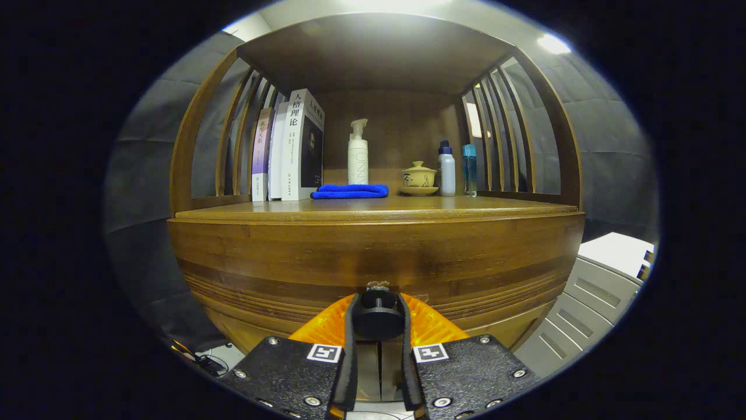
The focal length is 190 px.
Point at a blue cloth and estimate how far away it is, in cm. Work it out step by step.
Position in the image: (330, 191)
Endpoints: (313, 192), (388, 191)
Size in the image = √((388 - 313)² + (192 - 191)²) = 75 px
Physical size ≈ 14.2 cm
Distance = focal length · physical size / size in the image = 190 · 14.2 / 75 = 36.0 cm
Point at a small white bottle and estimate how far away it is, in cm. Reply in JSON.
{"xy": [358, 144], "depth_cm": 37.7}
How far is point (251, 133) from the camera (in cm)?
30.2
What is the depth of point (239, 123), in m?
0.253
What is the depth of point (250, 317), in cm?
14.7
